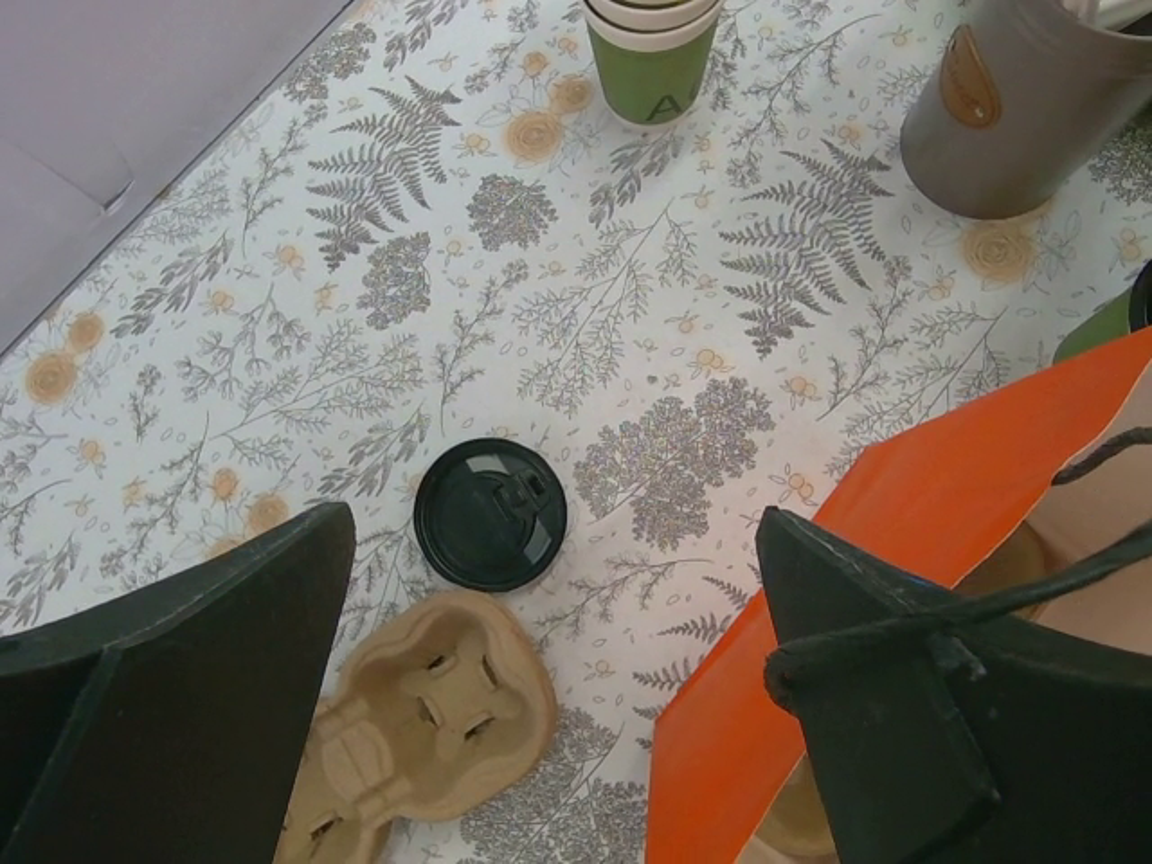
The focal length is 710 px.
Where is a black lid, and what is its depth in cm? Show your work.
Location: (490, 499)
Edges: (414, 515), (566, 515)
Span in pixels = 566 − 414 = 152 px
Real span ≈ 9.2 cm
Depth = focal length × real span / span in pixels = 710 × 9.2 / 152 = 43.0 cm
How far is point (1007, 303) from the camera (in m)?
0.437
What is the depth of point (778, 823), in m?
0.352
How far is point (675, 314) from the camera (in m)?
0.461
